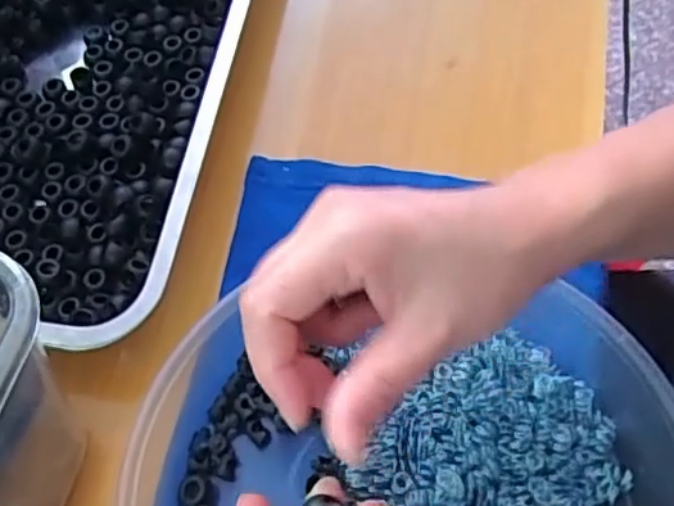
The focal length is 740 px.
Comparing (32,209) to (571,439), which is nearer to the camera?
(571,439)

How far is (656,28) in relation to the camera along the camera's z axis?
1314 mm

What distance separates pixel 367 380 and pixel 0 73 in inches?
14.28

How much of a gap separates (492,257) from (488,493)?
12.4 centimetres

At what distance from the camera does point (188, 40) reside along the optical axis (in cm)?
46.3

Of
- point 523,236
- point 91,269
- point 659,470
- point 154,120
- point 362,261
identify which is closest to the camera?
point 362,261

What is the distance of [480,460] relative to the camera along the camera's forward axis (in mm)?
325

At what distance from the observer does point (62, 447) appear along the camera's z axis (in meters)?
0.322

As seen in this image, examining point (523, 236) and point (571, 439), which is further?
point (571, 439)

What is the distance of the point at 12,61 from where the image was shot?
47.0cm

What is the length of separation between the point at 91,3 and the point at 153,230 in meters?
0.214

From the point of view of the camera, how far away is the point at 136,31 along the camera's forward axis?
470mm

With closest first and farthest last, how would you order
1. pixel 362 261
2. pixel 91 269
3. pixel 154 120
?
pixel 362 261 < pixel 91 269 < pixel 154 120

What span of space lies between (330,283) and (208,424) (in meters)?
0.143

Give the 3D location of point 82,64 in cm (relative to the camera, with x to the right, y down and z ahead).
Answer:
(-16.6, -12.3, 46.9)

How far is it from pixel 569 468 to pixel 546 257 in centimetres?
11.5

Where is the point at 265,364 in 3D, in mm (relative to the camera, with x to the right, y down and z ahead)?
(-23, 35, 232)

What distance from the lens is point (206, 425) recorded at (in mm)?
342

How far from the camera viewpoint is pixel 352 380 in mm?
232

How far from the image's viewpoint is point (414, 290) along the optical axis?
0.240 m

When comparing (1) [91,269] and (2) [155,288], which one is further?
(1) [91,269]

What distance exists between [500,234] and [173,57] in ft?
0.936

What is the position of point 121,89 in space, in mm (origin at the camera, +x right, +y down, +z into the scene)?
(-134, -101, 446)
